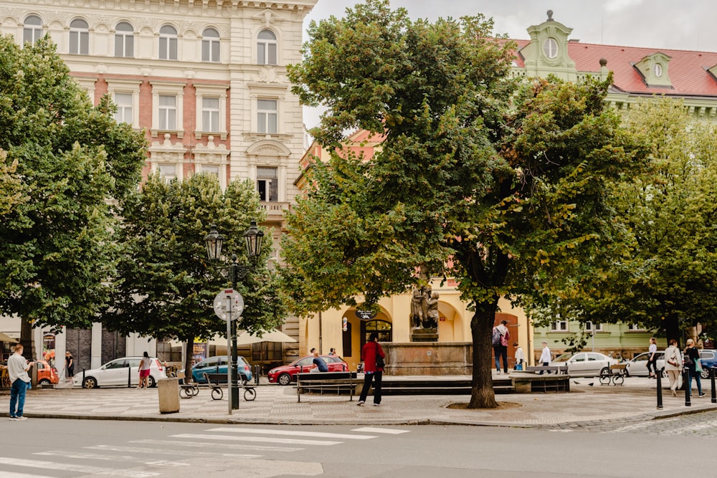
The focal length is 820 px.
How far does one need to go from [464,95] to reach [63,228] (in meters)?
15.5

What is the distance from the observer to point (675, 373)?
2292 centimetres

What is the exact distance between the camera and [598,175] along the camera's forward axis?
55.3 ft

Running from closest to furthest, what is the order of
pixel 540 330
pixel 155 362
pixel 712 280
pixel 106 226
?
1. pixel 712 280
2. pixel 106 226
3. pixel 155 362
4. pixel 540 330

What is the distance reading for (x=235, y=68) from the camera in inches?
1598

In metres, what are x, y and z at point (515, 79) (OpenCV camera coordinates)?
(3.62, -3.69, 18.83)

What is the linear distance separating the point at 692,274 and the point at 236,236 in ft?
60.4

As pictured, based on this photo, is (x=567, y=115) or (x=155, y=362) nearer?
(x=567, y=115)

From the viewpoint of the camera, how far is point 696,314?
24.0 m

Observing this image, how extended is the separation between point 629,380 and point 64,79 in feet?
81.2

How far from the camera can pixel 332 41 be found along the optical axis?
728 inches

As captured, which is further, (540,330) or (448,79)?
(540,330)

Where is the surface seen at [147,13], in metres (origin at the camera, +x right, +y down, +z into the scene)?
(-10.33, -11.05, 39.91)

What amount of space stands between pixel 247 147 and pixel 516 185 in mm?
24211

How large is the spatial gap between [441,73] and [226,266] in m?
18.6

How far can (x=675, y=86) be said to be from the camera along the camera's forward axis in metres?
48.9

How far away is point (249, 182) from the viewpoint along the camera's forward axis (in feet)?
117

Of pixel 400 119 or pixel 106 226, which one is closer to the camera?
pixel 400 119

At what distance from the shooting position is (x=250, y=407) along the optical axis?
65.4 ft

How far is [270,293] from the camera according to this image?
34969 mm

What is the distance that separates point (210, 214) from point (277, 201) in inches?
280

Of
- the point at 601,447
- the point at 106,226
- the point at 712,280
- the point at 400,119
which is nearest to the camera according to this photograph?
the point at 601,447

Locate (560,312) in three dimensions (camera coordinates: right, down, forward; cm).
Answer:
(628, 227, 2536)
